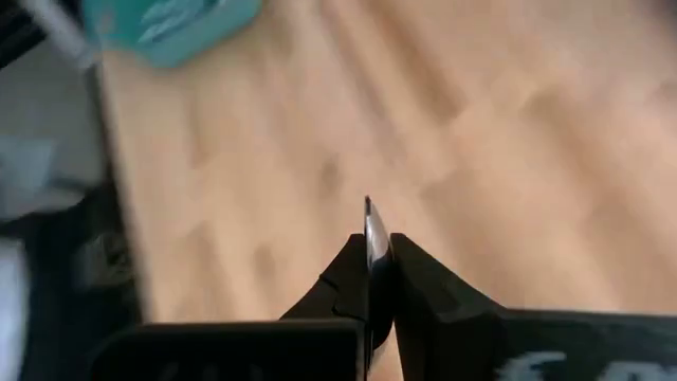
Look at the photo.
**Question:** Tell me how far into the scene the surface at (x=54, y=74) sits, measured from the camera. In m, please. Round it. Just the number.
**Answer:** 0.53

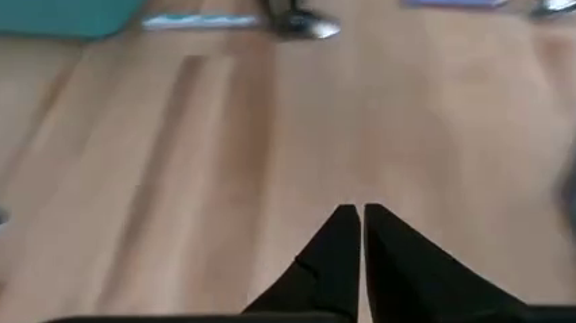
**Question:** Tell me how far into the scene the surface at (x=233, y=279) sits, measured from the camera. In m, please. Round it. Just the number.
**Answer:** 0.26

